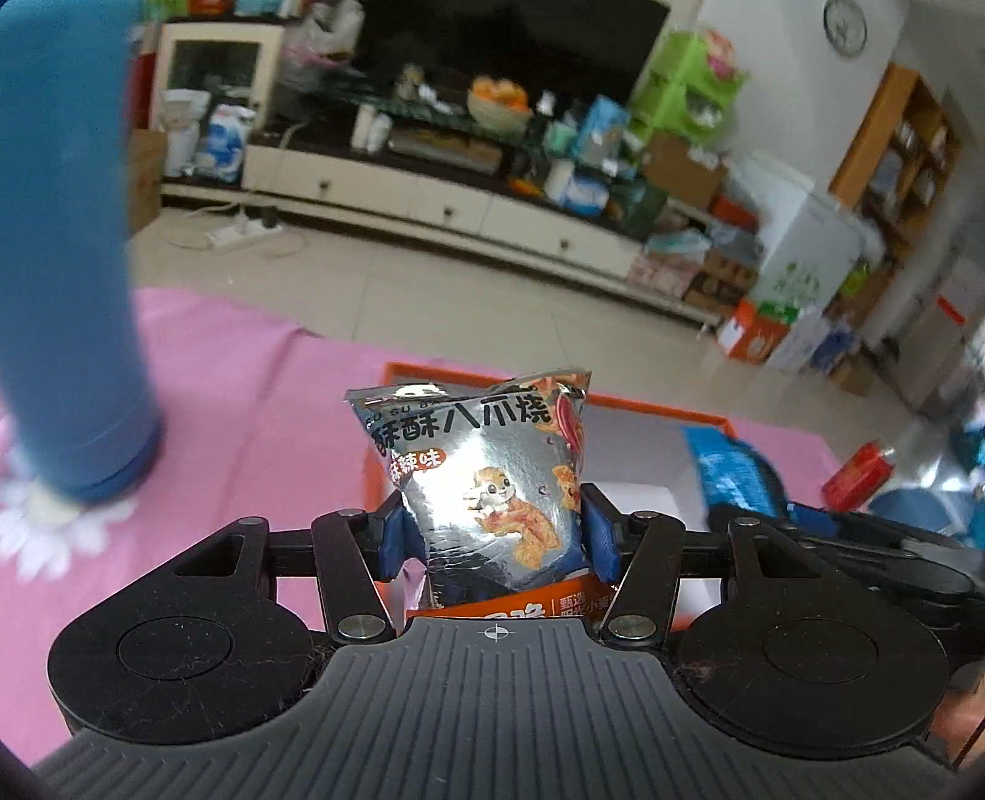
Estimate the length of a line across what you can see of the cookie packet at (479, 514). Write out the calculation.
Real span ≈ 5.9 cm
Endpoints: (468, 391), (488, 599)
Span in the image = √((488 - 468)² + (599 - 391)²) = 209 px
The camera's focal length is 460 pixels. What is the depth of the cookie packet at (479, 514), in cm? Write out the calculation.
Distance = focal length × real span / span in the image = 460 × 5.9 / 209 = 13.0 cm
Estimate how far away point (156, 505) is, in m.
0.241
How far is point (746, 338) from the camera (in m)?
1.705
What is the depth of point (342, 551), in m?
0.083
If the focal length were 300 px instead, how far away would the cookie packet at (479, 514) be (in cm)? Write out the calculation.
Distance = focal length × real span / span in the image = 300 × 5.9 / 209 = 8.5 cm
